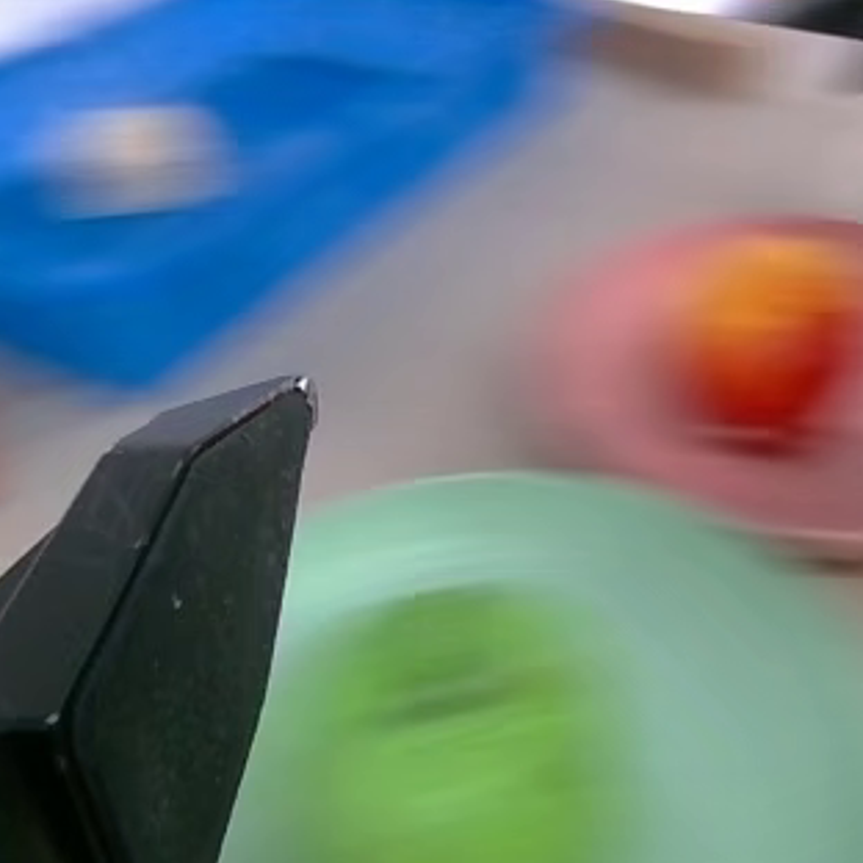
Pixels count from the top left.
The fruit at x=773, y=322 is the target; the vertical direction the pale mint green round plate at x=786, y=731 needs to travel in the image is up.
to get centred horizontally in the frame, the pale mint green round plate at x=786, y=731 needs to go left.
